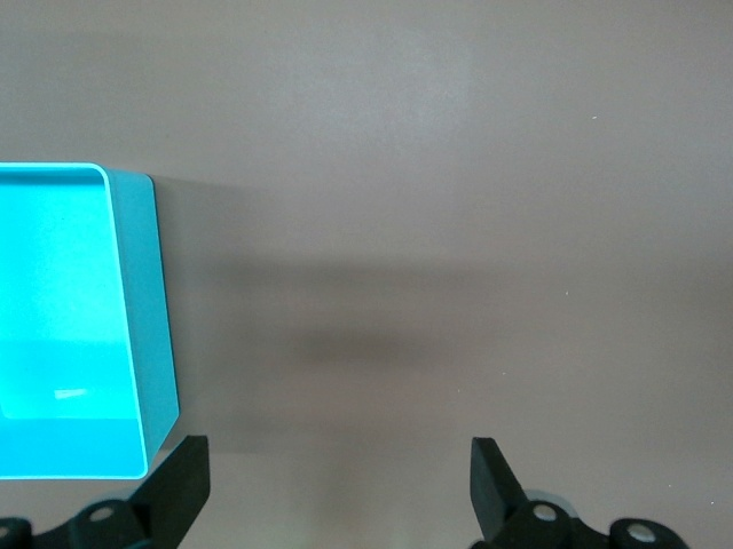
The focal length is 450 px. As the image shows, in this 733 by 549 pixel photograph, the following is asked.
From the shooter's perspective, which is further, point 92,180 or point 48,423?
point 48,423

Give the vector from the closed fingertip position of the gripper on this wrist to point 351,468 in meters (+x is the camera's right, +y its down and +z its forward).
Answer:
(-0.014, 0.184, 0.413)

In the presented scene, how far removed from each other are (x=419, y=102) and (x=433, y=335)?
0.861ft

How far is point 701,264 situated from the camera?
506 mm

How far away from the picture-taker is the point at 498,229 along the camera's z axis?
0.50m

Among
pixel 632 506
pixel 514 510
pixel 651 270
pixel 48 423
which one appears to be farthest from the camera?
pixel 632 506

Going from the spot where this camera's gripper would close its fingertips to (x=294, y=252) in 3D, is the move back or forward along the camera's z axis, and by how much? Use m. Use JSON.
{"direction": "forward", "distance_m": 0.340}

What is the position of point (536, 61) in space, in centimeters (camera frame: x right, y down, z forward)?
(17.1, -22.5, 45.3)

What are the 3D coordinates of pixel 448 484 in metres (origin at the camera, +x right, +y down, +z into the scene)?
(0.103, 0.270, 0.582)

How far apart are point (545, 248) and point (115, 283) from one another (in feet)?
1.63

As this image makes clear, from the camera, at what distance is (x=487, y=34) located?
447 mm

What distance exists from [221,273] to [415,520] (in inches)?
16.37

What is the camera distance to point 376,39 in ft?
1.47

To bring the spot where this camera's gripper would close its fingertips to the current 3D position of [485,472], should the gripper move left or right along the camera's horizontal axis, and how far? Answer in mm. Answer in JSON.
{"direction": "right", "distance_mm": 44}

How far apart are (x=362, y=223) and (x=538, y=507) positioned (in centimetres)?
40.9

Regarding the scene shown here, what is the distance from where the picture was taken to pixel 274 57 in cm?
45.3

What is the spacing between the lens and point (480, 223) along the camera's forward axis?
1.624 ft

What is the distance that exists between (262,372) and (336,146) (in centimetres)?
28.1

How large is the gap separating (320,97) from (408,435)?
41.4cm

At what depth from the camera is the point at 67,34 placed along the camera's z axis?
1.472 feet

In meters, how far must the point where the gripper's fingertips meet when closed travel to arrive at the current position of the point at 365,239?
0.35

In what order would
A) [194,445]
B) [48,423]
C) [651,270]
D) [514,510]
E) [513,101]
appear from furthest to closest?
1. [48,423]
2. [651,270]
3. [513,101]
4. [194,445]
5. [514,510]

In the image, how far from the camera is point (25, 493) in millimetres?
589

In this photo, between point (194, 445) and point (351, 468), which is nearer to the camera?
point (194, 445)

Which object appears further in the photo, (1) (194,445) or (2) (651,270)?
(2) (651,270)

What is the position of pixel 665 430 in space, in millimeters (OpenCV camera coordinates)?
(377, 193, 560)

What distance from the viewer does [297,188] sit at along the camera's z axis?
487mm
